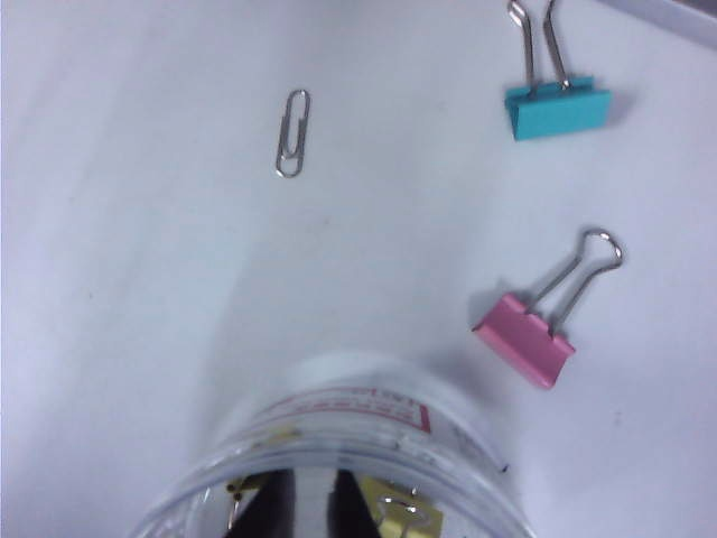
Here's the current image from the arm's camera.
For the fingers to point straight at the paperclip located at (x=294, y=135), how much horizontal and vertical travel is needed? 16 mm to the left, then 33 mm up.
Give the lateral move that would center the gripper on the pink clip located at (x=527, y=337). 55 mm to the right.
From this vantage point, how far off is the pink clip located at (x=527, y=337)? About 147 mm.
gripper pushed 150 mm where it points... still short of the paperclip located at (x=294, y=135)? Nope.
